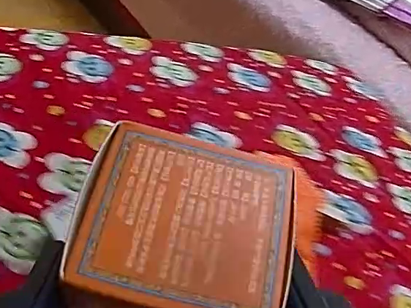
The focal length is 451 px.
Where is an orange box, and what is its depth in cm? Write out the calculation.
Position in the image: (181, 222)
Endpoints: (73, 216), (289, 273)
Size in the image = sqrt((289 - 73)**2 + (273 - 216)**2) = 223 px
True size ~ 4.8 cm
Distance = focal length * true size / size in the image = 451 * 4.8 / 223 = 9.7 cm
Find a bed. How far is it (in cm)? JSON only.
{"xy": [254, 4], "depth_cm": 95.9}
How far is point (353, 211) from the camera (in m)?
0.30
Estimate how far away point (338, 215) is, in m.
0.29
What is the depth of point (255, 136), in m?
0.34
